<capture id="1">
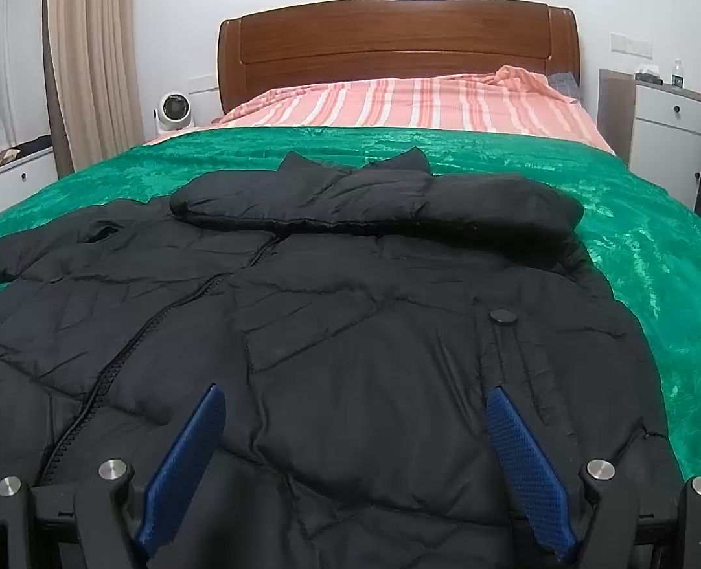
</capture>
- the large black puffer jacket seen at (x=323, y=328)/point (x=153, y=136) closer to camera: large black puffer jacket seen at (x=323, y=328)
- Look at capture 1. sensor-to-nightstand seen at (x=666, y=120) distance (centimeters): 122.0
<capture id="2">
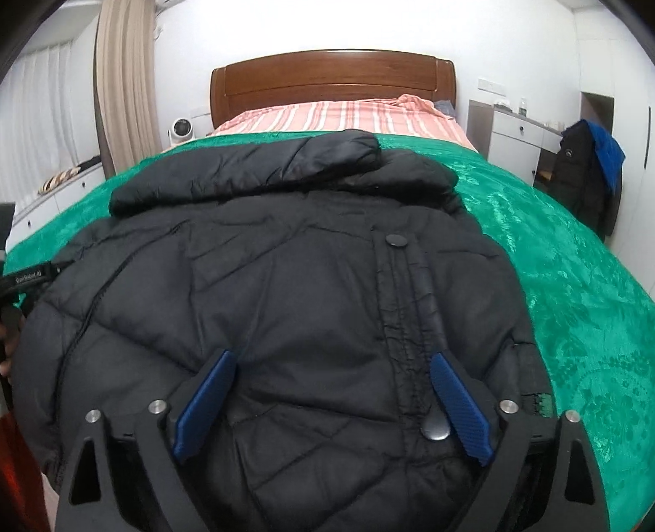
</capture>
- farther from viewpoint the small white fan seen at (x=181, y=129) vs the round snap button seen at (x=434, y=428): small white fan
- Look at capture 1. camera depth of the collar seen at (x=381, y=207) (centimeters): 29.7
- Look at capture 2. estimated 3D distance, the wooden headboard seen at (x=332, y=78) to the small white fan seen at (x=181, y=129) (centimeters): 134.5
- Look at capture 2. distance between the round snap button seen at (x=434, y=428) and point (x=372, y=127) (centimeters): 137.2
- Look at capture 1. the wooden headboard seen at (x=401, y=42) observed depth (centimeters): 166.5
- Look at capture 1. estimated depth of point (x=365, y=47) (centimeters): 171.4
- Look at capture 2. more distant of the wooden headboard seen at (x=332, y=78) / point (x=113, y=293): wooden headboard seen at (x=332, y=78)
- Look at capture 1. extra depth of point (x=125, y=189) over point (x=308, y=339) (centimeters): 48.5
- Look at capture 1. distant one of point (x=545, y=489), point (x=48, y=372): point (x=48, y=372)
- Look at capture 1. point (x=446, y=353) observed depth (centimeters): 17.3
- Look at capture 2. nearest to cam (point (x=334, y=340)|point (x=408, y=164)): point (x=334, y=340)
